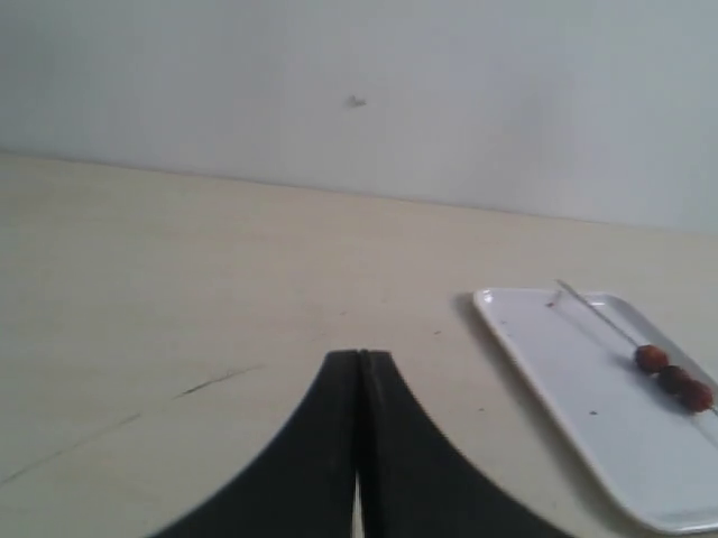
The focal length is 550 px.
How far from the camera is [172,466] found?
1.073ft

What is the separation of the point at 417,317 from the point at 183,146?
13.79 inches

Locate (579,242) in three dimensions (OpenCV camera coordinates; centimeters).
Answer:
(29.3, -0.1, 73.1)

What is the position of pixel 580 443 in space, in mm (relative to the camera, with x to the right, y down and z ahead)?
(159, 142, 396)

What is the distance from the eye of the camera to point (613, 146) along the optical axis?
75.5 cm

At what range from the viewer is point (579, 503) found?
0.360m

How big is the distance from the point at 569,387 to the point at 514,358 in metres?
0.049

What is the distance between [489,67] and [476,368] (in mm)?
379

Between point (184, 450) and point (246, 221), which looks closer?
point (184, 450)

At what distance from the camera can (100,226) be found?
0.538 meters

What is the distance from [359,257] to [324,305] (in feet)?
0.336

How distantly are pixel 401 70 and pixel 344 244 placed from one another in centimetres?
21.9

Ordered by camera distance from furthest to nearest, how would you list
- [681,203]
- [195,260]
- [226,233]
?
1. [681,203]
2. [226,233]
3. [195,260]

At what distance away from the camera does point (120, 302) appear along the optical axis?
1.465 ft

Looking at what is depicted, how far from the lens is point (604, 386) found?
471 mm

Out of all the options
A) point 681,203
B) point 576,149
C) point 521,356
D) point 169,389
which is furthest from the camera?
point 681,203

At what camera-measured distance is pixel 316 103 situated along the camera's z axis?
0.652 m

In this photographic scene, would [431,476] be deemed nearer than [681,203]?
Yes

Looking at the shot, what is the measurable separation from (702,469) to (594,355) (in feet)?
0.406

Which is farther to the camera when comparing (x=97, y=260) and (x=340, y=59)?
(x=340, y=59)

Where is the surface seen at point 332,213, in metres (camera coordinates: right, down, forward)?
(-0.029, -0.036, 0.663)

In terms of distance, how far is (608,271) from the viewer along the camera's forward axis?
674 millimetres

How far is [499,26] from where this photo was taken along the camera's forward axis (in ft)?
2.098
